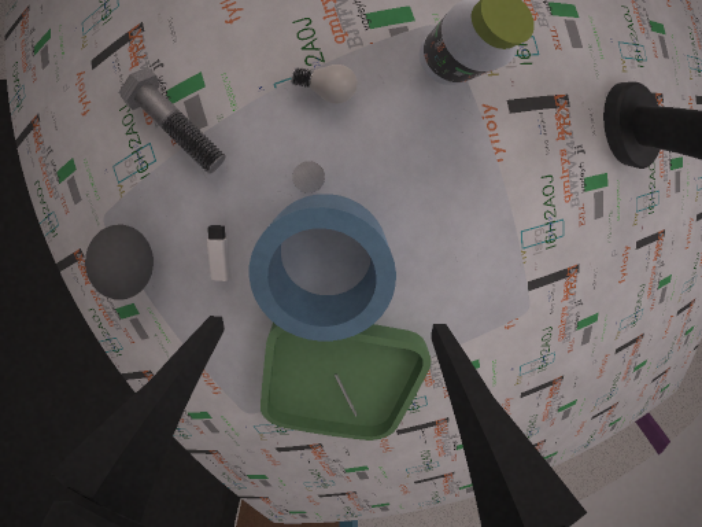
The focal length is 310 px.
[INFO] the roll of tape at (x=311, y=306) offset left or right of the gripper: left: 2.1 cm
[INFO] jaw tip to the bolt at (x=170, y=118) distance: 19.0 cm
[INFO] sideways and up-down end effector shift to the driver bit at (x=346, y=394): right: 0.6 cm and down: 16.9 cm
